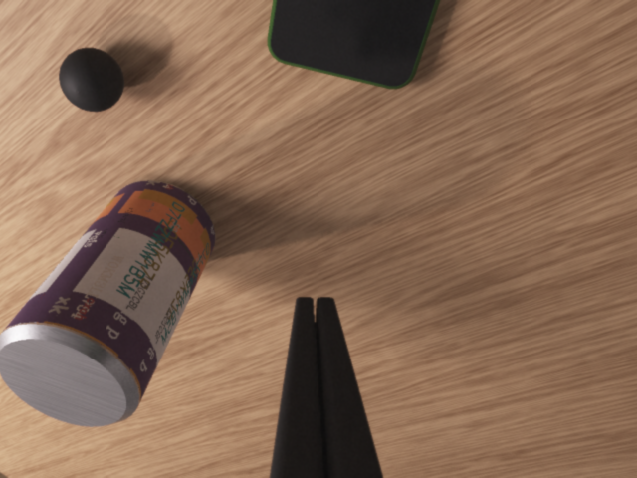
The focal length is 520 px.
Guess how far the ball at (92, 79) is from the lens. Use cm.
23.4 cm from the camera.
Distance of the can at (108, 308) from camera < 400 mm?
Yes.
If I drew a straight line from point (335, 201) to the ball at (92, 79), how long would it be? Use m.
Close to 0.137 m.
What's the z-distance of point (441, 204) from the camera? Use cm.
28.1 cm.
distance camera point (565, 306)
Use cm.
31.0 cm, roughly.
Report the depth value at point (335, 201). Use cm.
Its depth is about 28.8 cm.
